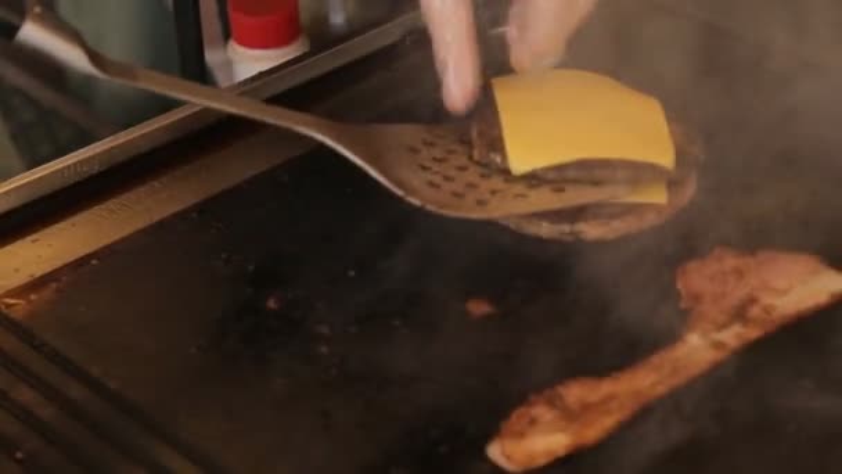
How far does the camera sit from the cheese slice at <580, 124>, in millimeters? 880
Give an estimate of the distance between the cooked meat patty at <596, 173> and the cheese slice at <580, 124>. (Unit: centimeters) 2.6
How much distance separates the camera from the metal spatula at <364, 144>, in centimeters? 87.6
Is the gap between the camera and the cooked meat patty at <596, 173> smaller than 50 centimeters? no
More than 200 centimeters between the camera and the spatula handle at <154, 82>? no
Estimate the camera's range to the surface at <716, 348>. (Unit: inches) 32.5
